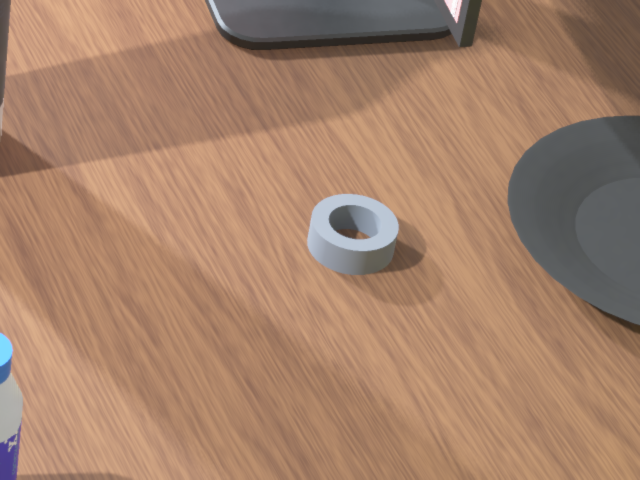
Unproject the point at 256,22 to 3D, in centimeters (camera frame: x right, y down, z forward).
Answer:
(-4.2, -14.4, 164.0)

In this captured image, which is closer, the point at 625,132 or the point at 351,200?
the point at 351,200

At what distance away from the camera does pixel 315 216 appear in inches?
58.26

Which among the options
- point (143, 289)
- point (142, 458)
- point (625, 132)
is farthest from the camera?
point (625, 132)

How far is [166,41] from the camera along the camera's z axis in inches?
64.03

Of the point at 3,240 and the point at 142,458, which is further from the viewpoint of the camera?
the point at 3,240

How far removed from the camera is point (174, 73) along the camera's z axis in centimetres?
160.1

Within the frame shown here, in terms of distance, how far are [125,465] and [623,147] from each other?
0.43 metres

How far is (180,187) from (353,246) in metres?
0.12

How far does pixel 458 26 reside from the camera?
144.4 centimetres

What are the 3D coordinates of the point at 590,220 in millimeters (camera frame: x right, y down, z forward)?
(168, -12, 1538)

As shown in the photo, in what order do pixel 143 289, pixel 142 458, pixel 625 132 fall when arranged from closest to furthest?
1. pixel 142 458
2. pixel 143 289
3. pixel 625 132

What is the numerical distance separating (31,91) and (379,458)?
1.203ft

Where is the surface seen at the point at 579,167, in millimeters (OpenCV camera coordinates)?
(164, -46, 1567)

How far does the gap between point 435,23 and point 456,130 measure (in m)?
0.10

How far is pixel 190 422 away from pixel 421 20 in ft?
1.38

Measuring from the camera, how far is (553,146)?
156.9 cm

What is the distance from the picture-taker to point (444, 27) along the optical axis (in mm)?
1666

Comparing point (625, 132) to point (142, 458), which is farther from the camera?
point (625, 132)

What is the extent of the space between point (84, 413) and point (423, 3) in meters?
0.46

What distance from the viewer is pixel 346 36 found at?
64.74 inches

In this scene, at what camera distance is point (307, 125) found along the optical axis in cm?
157.8

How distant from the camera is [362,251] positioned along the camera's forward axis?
1.46m
